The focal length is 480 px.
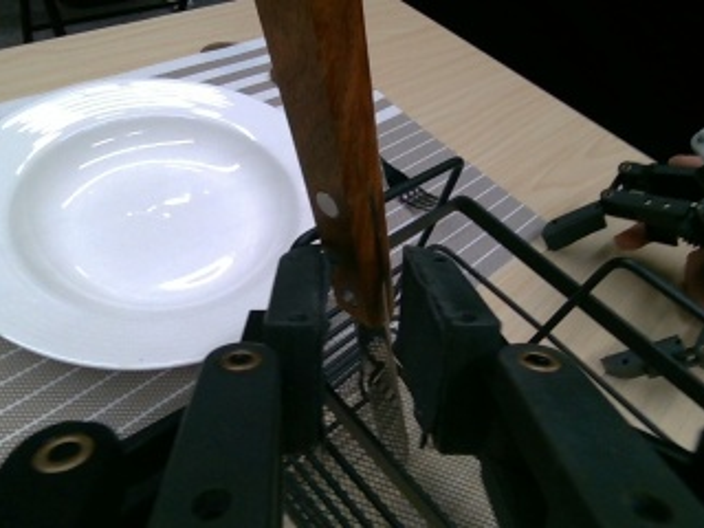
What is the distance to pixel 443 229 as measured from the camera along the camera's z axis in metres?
0.329

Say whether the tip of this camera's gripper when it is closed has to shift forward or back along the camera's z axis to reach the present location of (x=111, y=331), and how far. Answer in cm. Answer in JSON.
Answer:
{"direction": "forward", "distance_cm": 9.1}

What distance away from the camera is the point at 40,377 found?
21.3 centimetres

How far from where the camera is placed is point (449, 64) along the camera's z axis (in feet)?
1.548

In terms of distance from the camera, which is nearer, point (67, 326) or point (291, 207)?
point (67, 326)

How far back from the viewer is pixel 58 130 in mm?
269

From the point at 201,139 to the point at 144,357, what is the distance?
163mm

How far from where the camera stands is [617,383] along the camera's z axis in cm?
27.9

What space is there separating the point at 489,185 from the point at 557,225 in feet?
0.217

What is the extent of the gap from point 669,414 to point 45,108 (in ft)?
1.309

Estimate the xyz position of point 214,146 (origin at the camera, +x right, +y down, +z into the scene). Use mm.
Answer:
(-90, -77, 305)

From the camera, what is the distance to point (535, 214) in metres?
0.358

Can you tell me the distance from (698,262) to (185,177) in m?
0.320

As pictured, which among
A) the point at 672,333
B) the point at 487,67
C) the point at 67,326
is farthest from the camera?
the point at 487,67

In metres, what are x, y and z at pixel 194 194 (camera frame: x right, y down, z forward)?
(-0.098, -0.043, 0.290)

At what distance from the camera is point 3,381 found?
8.18 inches

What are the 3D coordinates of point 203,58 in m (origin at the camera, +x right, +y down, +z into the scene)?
(-0.125, -0.173, 0.394)

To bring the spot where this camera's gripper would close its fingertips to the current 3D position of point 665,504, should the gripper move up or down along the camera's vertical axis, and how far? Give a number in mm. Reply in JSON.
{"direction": "down", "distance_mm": 16}

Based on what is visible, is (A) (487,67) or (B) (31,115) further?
(A) (487,67)

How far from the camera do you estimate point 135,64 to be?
37.2cm

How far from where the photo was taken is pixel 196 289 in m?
0.251

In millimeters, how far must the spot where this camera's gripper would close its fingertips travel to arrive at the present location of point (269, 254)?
163

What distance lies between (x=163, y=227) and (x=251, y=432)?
0.239 meters

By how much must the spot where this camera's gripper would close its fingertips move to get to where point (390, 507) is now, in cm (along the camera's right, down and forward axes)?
(1.4, 10.0, 9.8)

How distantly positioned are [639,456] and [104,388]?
222mm

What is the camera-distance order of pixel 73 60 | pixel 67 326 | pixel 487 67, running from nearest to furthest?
pixel 67 326, pixel 73 60, pixel 487 67

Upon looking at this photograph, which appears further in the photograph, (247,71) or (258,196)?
(247,71)
